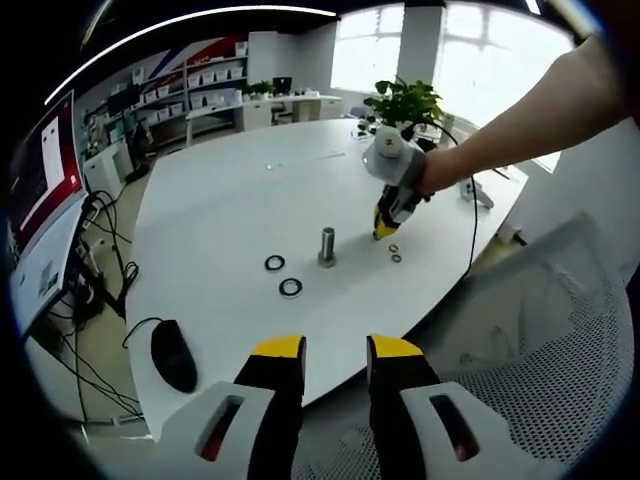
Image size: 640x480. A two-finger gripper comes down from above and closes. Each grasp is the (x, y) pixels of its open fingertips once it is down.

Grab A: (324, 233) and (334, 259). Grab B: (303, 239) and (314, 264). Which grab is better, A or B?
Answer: A

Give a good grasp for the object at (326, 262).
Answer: [[315, 245], [339, 247]]

